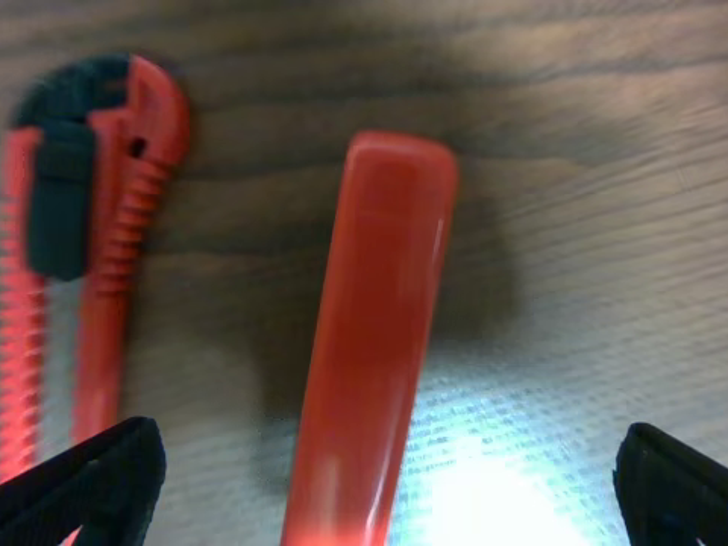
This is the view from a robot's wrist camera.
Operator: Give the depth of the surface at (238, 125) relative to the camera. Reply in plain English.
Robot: In this image, the depth of the surface at (238, 125) is roughly 122 millimetres.
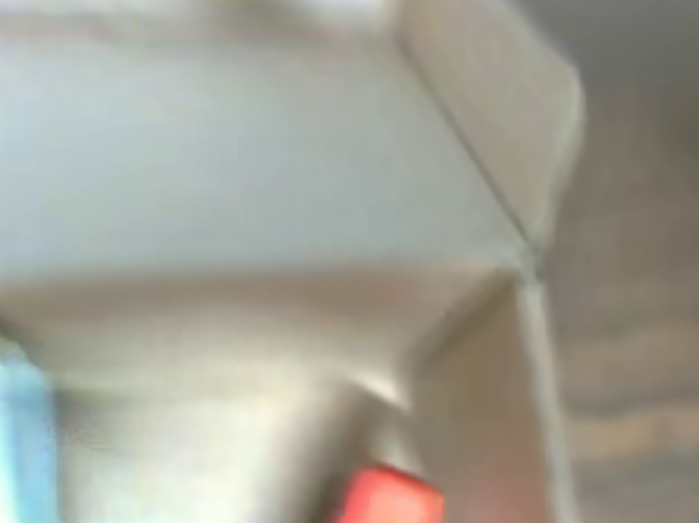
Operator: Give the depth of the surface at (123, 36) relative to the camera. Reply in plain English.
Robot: In this image, the depth of the surface at (123, 36) is roughly 283 millimetres.
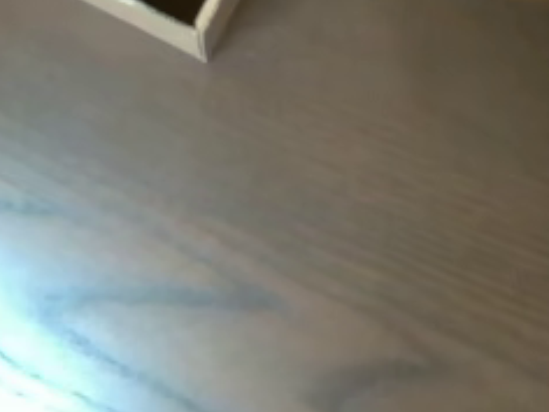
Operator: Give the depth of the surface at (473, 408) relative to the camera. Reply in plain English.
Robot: In this image, the depth of the surface at (473, 408) is roughly 383 millimetres.
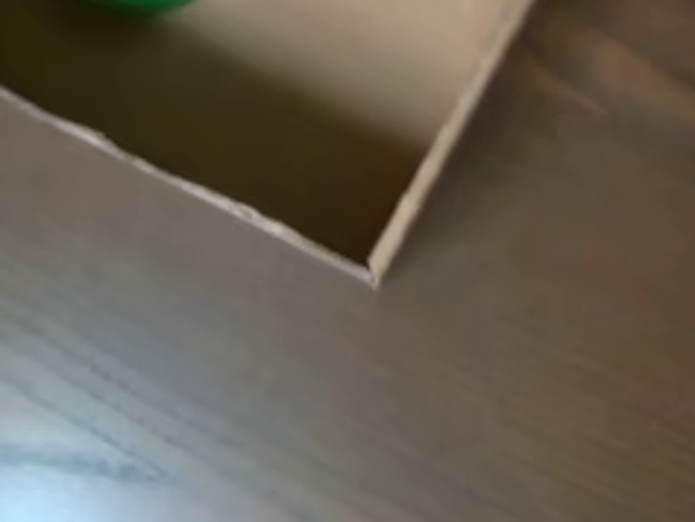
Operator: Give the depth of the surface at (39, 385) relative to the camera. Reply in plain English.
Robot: In this image, the depth of the surface at (39, 385) is roughly 339 millimetres.
